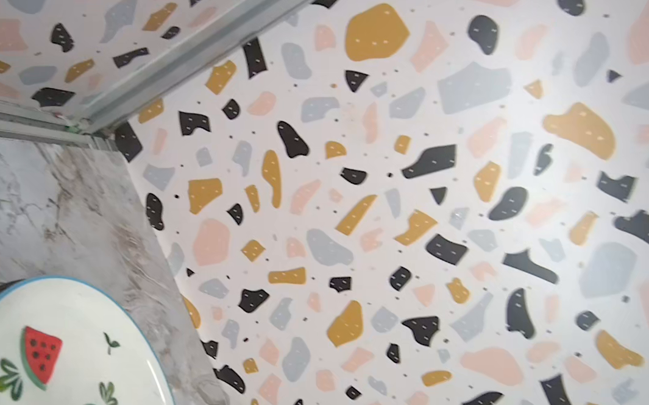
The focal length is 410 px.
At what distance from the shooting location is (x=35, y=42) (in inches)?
13.41

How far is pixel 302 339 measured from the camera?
1.825 ft

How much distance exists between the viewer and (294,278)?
0.551 m

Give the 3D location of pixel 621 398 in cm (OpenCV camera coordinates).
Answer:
(34.5, 22.6, 57.1)

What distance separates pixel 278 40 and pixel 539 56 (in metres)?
0.278

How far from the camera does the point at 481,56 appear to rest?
0.543 meters

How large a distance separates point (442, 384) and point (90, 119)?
22.13 inches

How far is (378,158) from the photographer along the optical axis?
0.546 meters

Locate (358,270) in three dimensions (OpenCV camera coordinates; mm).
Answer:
(40, 85, 553)

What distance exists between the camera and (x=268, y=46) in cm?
53.3

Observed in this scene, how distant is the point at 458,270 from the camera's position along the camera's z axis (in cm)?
55.7

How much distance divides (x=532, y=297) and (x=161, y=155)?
0.488 meters

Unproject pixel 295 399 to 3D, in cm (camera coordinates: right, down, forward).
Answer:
(-3.8, 26.2, 56.0)

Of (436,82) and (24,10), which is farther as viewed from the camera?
(436,82)

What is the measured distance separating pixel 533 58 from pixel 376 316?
311mm

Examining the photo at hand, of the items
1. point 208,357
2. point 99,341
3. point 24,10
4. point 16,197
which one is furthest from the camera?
point 208,357

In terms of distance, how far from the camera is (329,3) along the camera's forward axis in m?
0.533

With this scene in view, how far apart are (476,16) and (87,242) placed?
1.531ft

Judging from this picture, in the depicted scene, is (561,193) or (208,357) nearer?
(208,357)

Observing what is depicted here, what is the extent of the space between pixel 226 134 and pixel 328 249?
19.1cm

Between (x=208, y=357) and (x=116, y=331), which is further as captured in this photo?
(x=208, y=357)

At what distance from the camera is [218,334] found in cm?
55.1

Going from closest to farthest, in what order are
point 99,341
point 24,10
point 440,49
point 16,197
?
point 99,341
point 16,197
point 24,10
point 440,49
